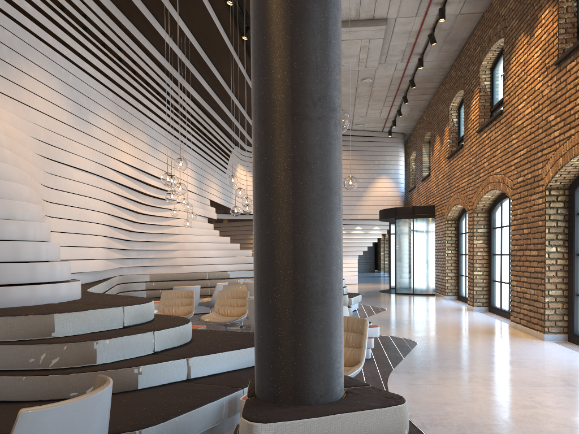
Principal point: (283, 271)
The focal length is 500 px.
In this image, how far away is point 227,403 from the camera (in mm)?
3304

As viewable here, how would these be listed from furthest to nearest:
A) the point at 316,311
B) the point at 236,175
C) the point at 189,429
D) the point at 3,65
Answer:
1. the point at 236,175
2. the point at 3,65
3. the point at 189,429
4. the point at 316,311

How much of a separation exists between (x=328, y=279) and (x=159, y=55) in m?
9.58

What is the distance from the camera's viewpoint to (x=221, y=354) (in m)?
3.88

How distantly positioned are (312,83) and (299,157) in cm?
29

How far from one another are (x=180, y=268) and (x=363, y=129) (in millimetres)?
11034

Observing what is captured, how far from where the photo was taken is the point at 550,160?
702 centimetres

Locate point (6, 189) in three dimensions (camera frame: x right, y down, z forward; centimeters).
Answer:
(-244, -72, 440)

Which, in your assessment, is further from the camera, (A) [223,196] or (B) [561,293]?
(A) [223,196]

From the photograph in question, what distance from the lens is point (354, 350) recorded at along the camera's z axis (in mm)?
4118

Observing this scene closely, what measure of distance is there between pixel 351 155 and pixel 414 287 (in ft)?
22.1

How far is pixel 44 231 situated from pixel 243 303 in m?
3.43

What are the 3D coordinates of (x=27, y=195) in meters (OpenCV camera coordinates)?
(-2.44, -0.72, 4.76)

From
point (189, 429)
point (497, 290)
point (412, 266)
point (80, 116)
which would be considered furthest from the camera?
point (412, 266)

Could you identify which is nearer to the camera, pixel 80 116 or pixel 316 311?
pixel 316 311

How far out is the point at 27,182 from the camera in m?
5.10

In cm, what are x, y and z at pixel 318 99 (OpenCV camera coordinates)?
(13, -66, 192)

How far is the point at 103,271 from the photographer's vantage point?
867cm

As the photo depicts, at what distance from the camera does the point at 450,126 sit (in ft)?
43.7

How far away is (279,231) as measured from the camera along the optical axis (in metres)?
1.93

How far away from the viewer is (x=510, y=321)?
28.5ft

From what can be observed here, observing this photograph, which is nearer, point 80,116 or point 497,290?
point 80,116

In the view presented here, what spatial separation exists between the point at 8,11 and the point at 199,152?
7.61 m
